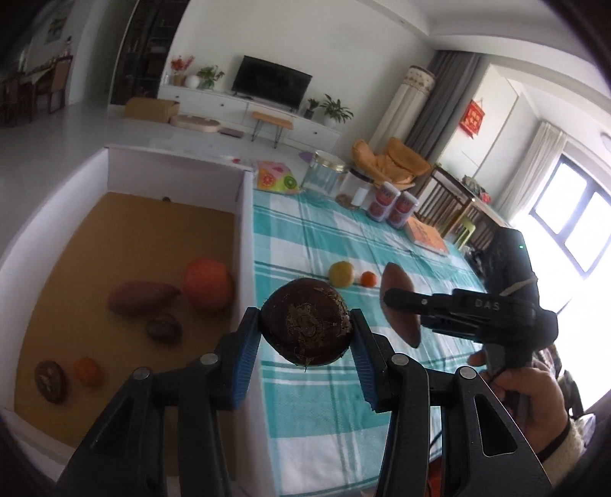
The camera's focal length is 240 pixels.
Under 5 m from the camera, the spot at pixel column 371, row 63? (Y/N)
Y
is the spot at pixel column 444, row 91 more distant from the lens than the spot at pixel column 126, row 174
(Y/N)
Y
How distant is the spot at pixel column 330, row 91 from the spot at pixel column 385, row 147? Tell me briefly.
I get 0.98 m.
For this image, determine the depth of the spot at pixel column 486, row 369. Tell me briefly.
The camera is 0.14 m from the spot at pixel column 486, row 369.
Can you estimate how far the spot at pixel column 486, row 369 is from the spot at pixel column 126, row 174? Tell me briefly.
approx 0.59 m
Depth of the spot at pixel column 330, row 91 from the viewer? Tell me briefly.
About 2.39 m.
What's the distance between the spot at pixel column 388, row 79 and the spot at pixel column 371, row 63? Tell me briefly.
Straight line: 0.30 m.
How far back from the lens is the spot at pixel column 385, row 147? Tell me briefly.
2.54 m, roughly.
